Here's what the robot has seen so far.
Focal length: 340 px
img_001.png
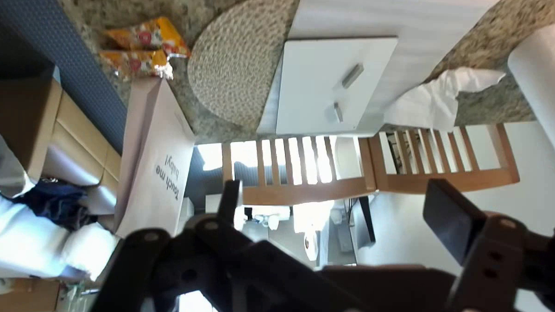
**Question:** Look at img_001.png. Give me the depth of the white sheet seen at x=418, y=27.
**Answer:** 56.2 cm.

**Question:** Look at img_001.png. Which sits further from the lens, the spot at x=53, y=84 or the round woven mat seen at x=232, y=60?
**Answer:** The spot at x=53, y=84.

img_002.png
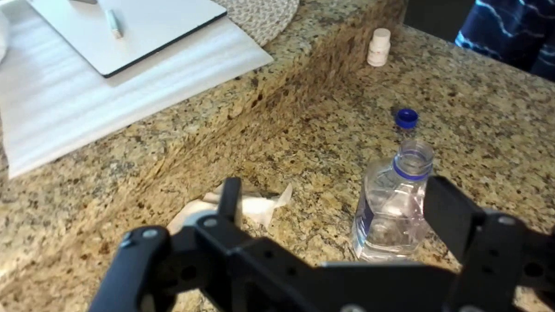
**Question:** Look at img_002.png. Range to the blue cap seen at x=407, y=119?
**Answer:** 51.3 cm.

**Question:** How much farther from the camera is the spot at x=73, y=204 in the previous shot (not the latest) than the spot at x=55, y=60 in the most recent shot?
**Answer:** 171.8 cm.

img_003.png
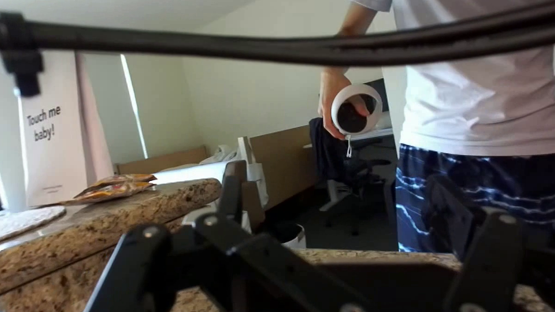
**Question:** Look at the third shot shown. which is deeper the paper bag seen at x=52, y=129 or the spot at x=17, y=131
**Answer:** The spot at x=17, y=131.

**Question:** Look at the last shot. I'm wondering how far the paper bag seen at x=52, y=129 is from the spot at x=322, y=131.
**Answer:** 250.6 cm.

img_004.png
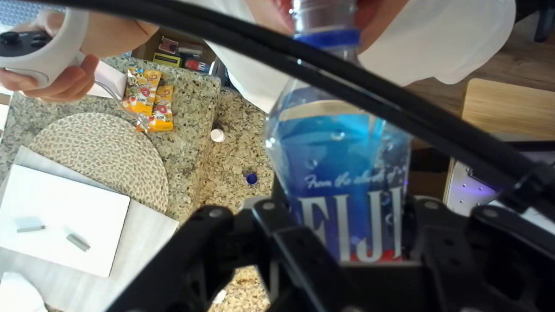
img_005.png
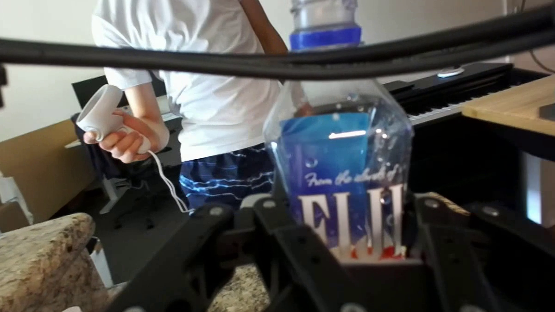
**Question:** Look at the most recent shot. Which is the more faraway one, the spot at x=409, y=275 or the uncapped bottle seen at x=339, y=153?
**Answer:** The uncapped bottle seen at x=339, y=153.

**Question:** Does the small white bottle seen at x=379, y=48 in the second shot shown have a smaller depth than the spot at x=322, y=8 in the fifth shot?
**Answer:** No.

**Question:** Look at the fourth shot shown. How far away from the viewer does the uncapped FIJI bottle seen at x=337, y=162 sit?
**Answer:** 12.8 cm.

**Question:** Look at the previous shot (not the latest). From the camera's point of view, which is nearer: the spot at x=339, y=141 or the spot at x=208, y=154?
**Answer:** The spot at x=339, y=141.

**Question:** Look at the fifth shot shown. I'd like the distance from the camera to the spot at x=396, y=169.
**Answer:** 12.5 cm.

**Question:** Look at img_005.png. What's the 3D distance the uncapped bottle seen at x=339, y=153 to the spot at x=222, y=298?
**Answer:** 32.9 cm.

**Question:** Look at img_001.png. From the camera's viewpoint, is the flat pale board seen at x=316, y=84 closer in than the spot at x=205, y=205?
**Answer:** Yes.

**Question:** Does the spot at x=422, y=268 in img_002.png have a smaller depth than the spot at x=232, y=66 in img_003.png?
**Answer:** Yes.

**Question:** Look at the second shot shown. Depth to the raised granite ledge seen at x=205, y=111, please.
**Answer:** 39.2 cm.

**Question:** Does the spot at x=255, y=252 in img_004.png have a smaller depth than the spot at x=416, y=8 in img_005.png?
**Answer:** Yes.

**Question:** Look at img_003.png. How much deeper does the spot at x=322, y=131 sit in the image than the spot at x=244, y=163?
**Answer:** 51.7 cm.

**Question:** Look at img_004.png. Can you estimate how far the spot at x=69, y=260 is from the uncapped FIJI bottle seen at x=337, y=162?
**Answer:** 87.2 cm.

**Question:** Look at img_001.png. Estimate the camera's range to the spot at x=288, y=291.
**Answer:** 7.8 cm.

